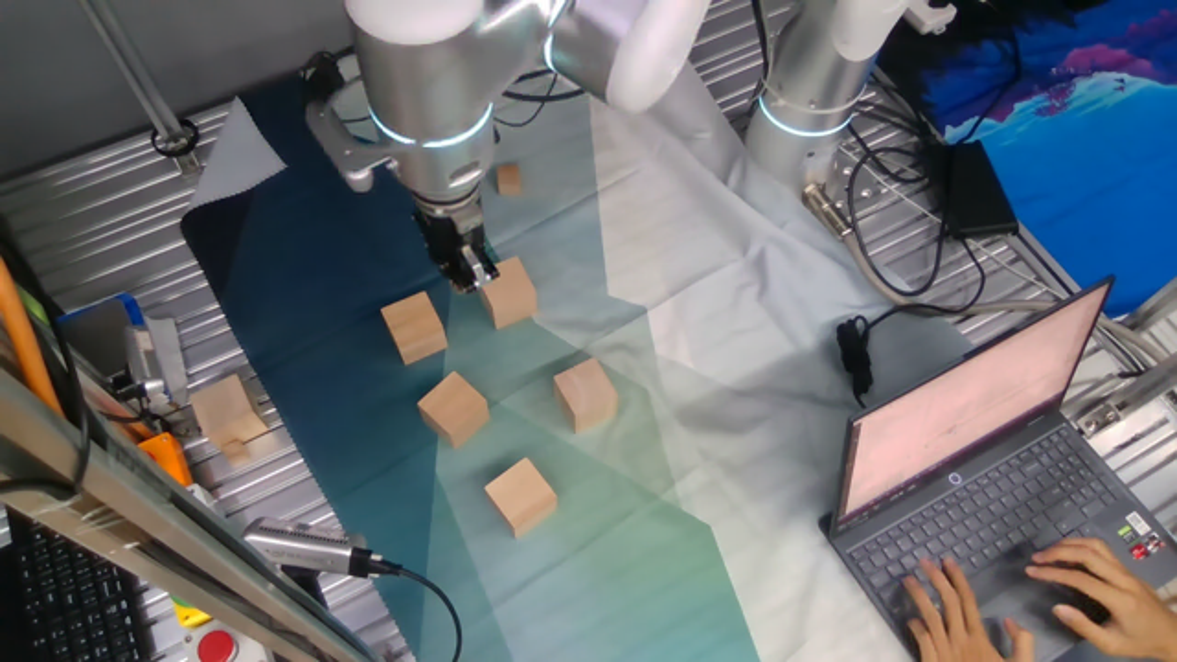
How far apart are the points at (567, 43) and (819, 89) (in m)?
0.479
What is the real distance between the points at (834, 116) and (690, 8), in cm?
49.4
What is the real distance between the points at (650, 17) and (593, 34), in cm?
4.4
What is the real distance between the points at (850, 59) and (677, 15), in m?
0.432
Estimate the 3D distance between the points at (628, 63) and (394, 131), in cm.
19.2
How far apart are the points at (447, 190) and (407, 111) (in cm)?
10.7
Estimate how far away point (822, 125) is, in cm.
106.8
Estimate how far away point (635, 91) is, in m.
0.638
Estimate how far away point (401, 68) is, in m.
0.599
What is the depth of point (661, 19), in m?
0.613
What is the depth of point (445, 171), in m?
0.711
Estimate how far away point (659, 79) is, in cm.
64.7
